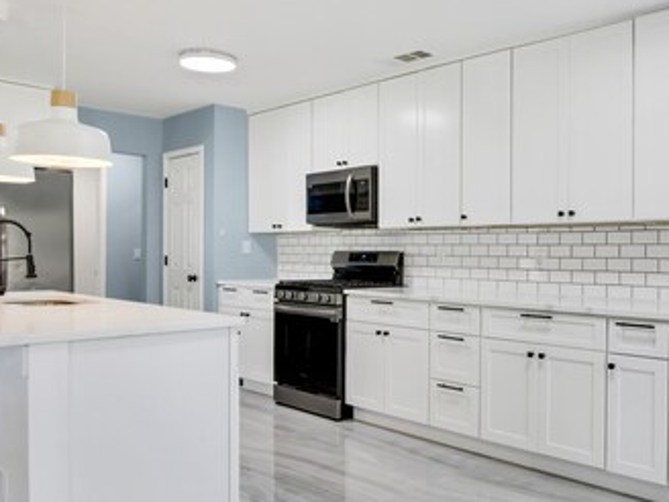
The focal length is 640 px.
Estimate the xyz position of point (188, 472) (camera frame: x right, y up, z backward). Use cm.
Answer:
(-53, -84, -250)

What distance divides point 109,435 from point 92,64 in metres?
3.15

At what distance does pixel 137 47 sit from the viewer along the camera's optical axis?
425cm

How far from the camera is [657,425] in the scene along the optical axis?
2753mm

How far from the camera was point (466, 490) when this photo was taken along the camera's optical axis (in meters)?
3.08

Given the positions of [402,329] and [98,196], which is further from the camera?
[98,196]

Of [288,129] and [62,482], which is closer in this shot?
[62,482]

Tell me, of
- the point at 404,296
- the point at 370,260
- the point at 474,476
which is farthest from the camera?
the point at 370,260

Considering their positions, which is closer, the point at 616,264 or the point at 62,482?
the point at 62,482

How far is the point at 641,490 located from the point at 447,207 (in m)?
2.09

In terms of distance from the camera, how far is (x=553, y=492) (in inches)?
118

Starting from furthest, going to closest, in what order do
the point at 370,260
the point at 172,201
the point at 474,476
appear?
the point at 172,201 > the point at 370,260 > the point at 474,476

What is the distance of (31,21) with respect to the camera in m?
3.86

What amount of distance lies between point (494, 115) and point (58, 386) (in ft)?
9.36

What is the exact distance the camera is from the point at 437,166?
4.27 m

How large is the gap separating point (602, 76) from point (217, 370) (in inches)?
98.5

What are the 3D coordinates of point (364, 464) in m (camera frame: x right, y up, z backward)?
(0.18, -1.18, -3.53)

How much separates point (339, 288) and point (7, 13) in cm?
249

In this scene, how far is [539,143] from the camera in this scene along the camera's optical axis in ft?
12.0

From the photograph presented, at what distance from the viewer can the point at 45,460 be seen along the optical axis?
2158mm

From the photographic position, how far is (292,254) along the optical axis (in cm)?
604

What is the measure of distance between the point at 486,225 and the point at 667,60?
1.43 m

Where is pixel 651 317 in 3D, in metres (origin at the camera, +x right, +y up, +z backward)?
(1.47, -0.31, -2.77)
